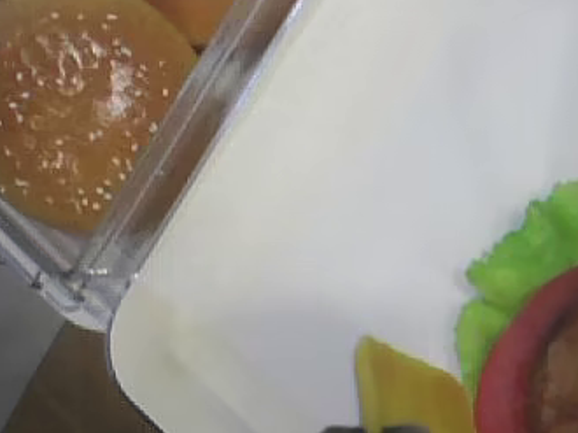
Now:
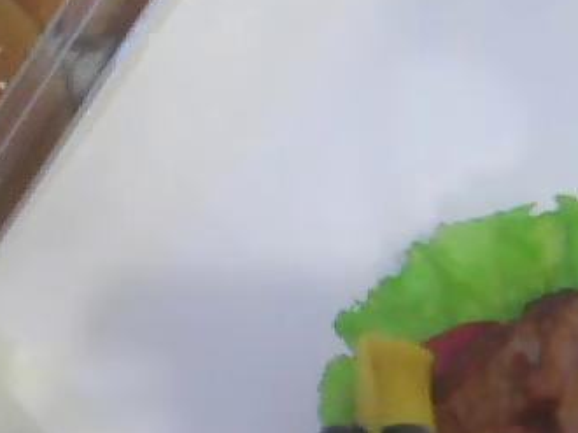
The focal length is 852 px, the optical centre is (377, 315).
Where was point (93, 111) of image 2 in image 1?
[240, 110]
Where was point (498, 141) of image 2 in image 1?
out of view
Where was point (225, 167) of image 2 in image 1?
[355, 152]
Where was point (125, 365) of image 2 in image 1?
[275, 327]
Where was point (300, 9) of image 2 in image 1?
[416, 12]
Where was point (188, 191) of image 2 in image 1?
[324, 175]
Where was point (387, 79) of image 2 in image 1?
[498, 66]
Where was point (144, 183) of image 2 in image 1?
[284, 170]
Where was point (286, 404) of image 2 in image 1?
[421, 350]
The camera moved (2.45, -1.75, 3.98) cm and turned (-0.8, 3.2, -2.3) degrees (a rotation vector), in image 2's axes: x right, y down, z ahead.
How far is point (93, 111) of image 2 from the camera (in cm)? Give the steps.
Same point in image 1: (240, 110)
Lens distortion: small
With the camera's turn undone = (240, 110) rotated by (0.8, -3.2, 2.3) degrees = (199, 89)
Shift in x = 199 - 93 = 106 px
Pixels from centre = 199 - 377 = -178 px
Depth = (focal length * move right - pixels from centre * move ahead) / shift = (852 * 2.45 - (-178) * 3.98) / 106 = (2087.4 - (-708.44)) / 106 = 2795.84 / 106 = 26.4 cm
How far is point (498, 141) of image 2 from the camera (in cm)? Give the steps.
Same point in image 1: out of view, so can't triangulate
Estimated depth ~ 23.3 cm
